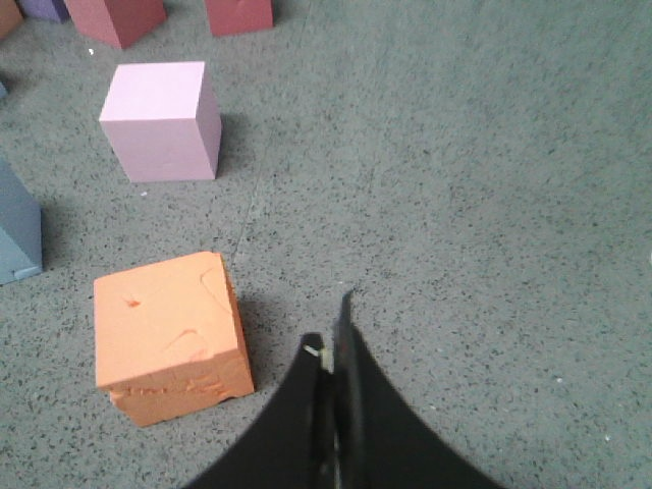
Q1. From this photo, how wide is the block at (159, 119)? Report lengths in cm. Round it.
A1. The breadth of the block at (159, 119) is about 9 centimetres.

